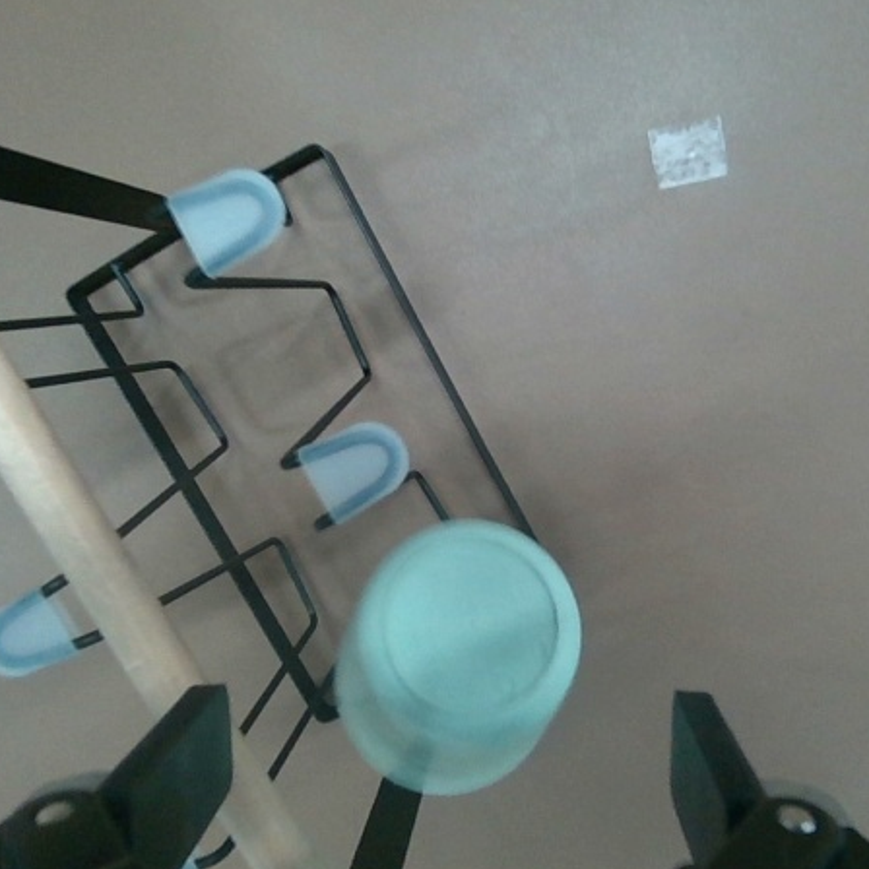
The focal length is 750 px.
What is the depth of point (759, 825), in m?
0.103
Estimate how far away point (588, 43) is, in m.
0.306
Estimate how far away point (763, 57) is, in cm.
30.2
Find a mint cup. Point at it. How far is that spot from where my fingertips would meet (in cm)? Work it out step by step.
Where the fingertips would meet: at (457, 706), depth ≈ 16.4 cm
Mint cup: at (460, 644), depth ≈ 20.9 cm
Forward = object depth - fingertip depth = 20.9 - 16.4 = 4.5 cm
Right of the fingertips ≈ -0.2 cm
Down from the fingertips ≈ -0.1 cm
Distance = sqrt(forward^2 + right^2 + down^2) = sqrt(4.5^2 + (-0.2)^2 + (-0.1)^2) = 4.5 cm
